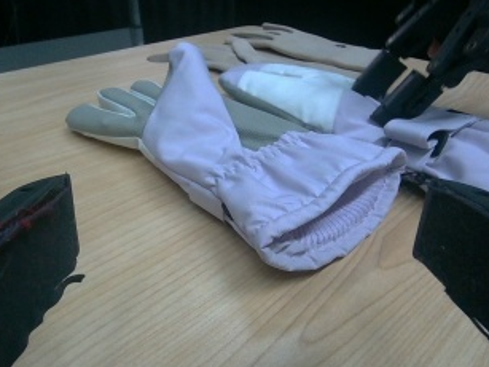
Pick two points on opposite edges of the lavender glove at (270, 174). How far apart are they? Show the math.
Real span ≈ 15.3 cm
Edge pixels: (151, 114), (374, 227)
Apparent span = √((374 − 151)² + (227 − 114)²) = 250 px
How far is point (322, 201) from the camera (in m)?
0.158
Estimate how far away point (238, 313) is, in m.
0.148
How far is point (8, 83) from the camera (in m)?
0.407
